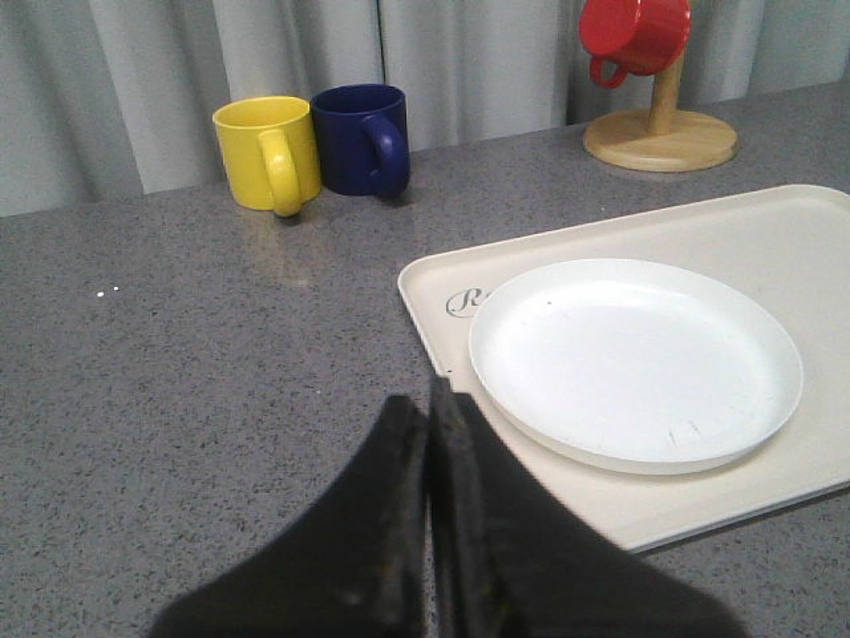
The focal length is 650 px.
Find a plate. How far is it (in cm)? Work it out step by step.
Location: (635, 366)
Endpoints: (471, 349), (802, 383)
Apparent span = √((802 − 471)² + (383 − 349)²) = 333 px
Real span ≈ 18.2 cm
Distance = focal length × real span / apparent span = 650 × 18.2 / 333 = 35.5 cm
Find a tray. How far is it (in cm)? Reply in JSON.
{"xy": [774, 245], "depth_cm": 49.6}
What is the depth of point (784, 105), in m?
0.738
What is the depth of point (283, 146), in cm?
55.5
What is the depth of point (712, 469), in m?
0.328
